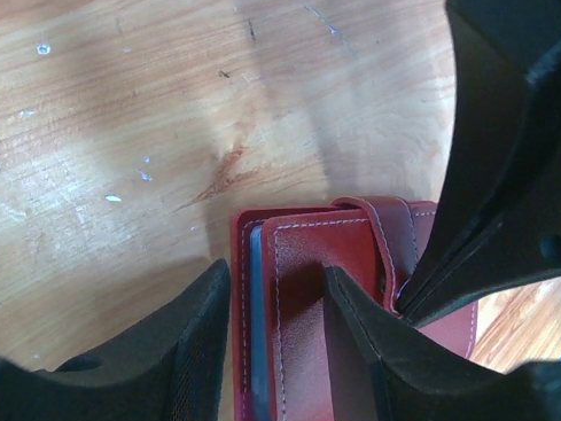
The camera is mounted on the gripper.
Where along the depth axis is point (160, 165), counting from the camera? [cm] 14.0 centimetres
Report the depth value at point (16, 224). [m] 0.117 metres
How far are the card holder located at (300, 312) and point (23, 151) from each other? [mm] 85 millimetres
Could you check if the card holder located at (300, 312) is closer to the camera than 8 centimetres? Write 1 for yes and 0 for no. 0
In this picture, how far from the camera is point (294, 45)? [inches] 6.7 inches
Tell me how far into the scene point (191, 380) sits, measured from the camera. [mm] 84 millimetres
